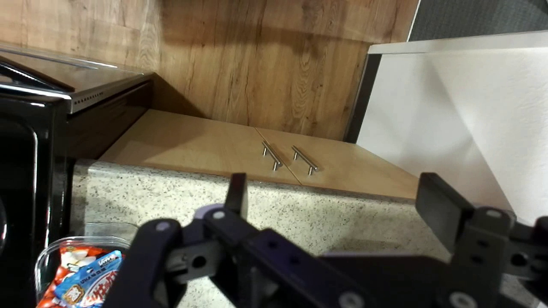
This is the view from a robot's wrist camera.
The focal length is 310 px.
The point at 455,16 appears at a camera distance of fifty-four inches.
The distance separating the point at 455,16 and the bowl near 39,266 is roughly sixty-five inches.
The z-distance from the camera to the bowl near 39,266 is sixteen inches.
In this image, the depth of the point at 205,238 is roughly four inches.
